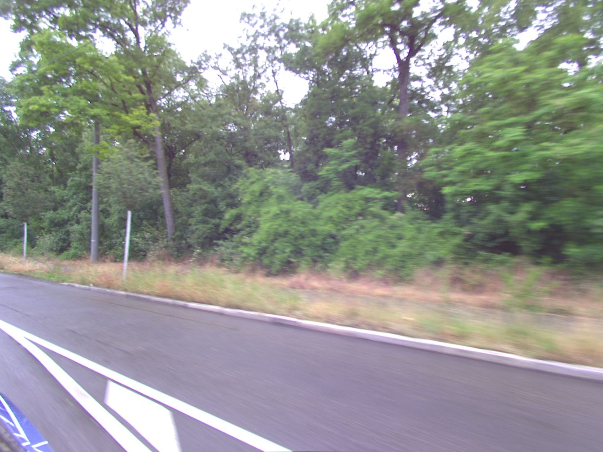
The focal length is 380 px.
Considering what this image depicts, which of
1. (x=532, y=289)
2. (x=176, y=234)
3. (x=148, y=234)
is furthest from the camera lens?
(x=148, y=234)

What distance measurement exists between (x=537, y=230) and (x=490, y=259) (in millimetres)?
1884

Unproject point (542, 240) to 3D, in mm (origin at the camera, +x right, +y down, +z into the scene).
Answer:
(6391, 381, 9856)

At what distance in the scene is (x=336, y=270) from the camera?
1336 cm

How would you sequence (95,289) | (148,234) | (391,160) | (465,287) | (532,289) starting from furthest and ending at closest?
(148,234), (391,160), (95,289), (465,287), (532,289)

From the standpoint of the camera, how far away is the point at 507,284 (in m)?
10.1

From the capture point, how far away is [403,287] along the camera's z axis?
1189cm

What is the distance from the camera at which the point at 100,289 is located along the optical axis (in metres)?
11.6

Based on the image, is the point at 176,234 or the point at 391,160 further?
the point at 176,234

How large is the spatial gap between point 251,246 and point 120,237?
17.5m

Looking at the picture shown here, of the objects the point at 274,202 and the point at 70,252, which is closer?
the point at 274,202

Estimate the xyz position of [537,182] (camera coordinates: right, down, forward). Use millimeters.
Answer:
(6206, -1115, 9761)

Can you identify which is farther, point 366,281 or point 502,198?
point 366,281

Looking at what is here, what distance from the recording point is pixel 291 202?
15.2 m

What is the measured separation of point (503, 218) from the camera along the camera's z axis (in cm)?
999

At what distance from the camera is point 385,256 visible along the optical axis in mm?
12461

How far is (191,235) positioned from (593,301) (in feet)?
63.5

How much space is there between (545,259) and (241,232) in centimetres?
1206

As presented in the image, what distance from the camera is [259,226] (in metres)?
16.3

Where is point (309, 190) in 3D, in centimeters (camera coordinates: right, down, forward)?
(44, -193, 2089)

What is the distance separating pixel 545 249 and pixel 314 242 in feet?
24.9

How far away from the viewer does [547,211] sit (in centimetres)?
945

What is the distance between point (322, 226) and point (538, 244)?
25.0 feet
